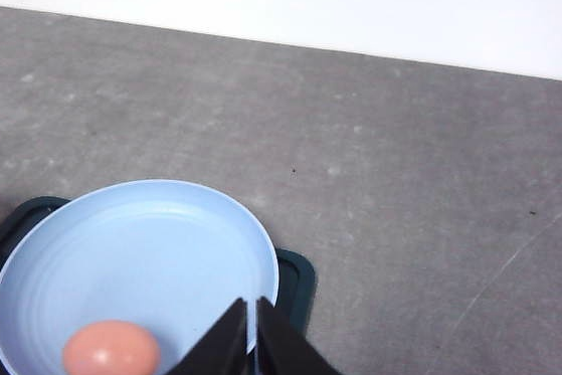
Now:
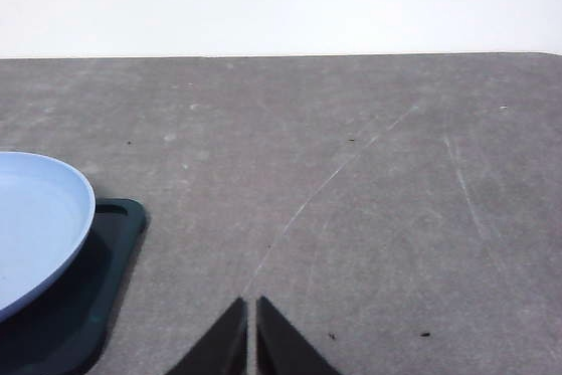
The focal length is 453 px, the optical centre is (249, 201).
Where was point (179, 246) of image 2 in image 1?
[347, 324]
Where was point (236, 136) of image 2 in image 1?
[403, 181]
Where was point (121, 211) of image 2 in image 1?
[292, 268]
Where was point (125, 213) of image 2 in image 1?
[296, 273]
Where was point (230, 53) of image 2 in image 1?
[398, 55]
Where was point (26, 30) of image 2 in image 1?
[196, 4]
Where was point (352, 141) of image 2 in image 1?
[533, 214]
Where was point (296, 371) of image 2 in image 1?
on the gripper
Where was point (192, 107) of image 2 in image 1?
[356, 129]
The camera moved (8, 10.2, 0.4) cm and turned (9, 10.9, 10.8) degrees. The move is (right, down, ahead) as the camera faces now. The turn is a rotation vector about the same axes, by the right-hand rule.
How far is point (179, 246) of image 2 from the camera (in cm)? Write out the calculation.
In image 1: (347, 324)
Lens distortion: small
Without the rotation = (347, 324) rotated by (-9, -10.9, -10.8) degrees = (291, 386)
Parallax in y = 386 − 246 = 140 px
Pixels from centre = 386 − 201 = 185 px
Depth = (focal length × move down − pixels from centre × move ahead) / parallax = (453 × 10.2 − 185 × 0.4) / 140 = (4620.6 − 74) / 140 = 4546.6 / 140 = 32.5 cm
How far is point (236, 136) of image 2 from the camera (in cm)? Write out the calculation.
In image 1: (403, 181)
Lens distortion: small
Without the rotation = (403, 181) rotated by (-9, -10.9, -10.8) degrees = (313, 232)
Parallax in y = 232 − 136 = 96 px
Pixels from centre = 232 − 201 = 31 px
Depth = (focal length × move down − pixels from centre × move ahead) / parallax = (453 × 10.2 − 31 × 0.4) / 96 = (4620.6 − 12.4) / 96 = 4608.2 / 96 = 48.0 cm
